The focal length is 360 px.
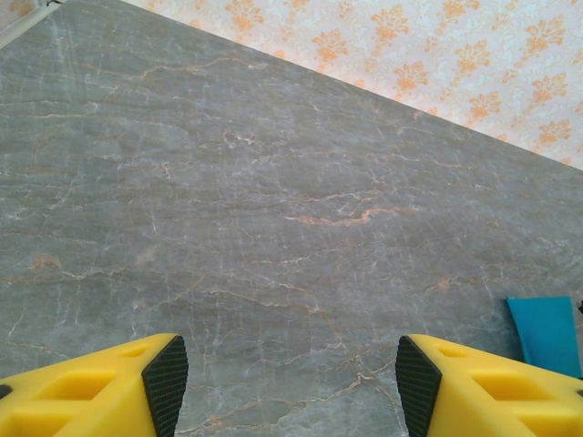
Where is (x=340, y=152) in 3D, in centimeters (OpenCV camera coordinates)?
(7.0, -8.8, 47.3)

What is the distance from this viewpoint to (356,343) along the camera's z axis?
1.047ft

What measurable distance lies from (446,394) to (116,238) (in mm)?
302

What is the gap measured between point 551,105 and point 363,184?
1.325 ft

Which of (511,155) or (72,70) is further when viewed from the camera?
(511,155)

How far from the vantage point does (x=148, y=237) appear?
0.32 m

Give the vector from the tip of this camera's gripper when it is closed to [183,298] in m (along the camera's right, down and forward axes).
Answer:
(-0.087, 0.031, 0.203)

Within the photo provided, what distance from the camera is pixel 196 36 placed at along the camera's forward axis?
0.54 m

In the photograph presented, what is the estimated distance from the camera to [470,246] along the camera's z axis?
0.44m

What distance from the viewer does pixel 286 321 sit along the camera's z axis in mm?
311

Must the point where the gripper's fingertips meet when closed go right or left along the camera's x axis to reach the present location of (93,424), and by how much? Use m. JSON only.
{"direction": "left", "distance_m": 0.031}

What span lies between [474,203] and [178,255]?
403mm

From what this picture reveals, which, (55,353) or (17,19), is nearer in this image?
(55,353)

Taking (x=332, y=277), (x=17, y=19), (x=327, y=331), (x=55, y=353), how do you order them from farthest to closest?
(x=17, y=19) > (x=332, y=277) > (x=327, y=331) > (x=55, y=353)

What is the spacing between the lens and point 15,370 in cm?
23.5

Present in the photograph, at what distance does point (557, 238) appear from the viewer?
0.51 metres

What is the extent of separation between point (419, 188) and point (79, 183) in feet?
1.31

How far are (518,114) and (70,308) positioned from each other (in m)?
0.71

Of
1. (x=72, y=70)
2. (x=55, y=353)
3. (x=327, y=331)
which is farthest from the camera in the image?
(x=72, y=70)

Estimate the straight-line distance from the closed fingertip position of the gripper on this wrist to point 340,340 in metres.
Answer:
0.24

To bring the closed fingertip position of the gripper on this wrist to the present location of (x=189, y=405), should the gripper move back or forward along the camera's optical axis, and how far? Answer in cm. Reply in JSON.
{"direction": "forward", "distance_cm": 15.9}

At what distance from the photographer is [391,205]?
44.2 cm

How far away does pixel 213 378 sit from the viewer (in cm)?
26.8

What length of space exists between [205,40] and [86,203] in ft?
1.12

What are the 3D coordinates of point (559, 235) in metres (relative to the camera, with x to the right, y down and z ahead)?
(0.393, 0.023, 0.512)

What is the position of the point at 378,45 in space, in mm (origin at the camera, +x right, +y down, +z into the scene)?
(143, -272, 558)

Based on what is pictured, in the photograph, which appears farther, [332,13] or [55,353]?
[332,13]
